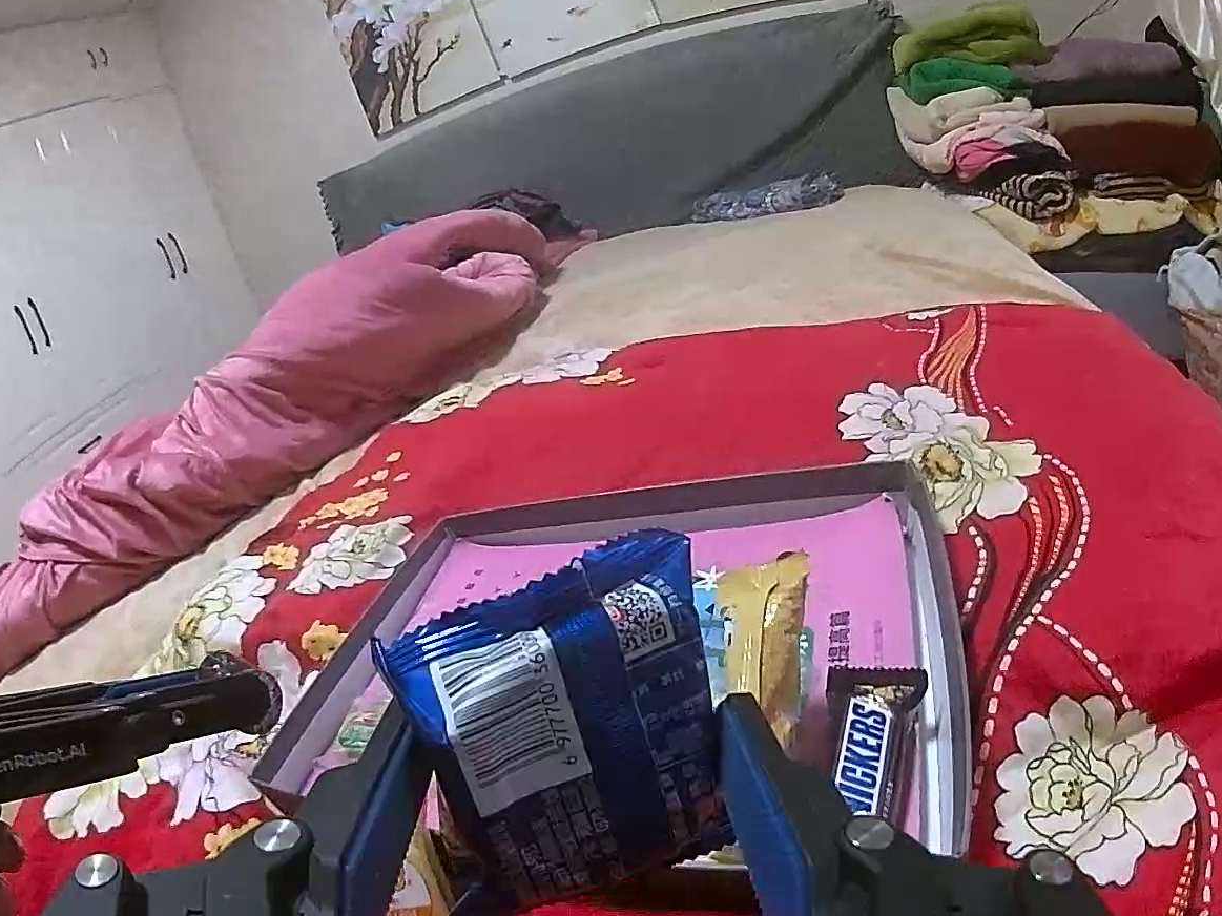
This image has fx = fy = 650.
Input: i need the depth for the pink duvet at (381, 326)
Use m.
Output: Approximately 0.823 metres
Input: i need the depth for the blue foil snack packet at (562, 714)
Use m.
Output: Approximately 0.105 metres
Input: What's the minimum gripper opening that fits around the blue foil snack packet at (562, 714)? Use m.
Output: Approximately 0.050 metres
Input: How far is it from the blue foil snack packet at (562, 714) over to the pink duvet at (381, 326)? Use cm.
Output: Approximately 83.1 centimetres
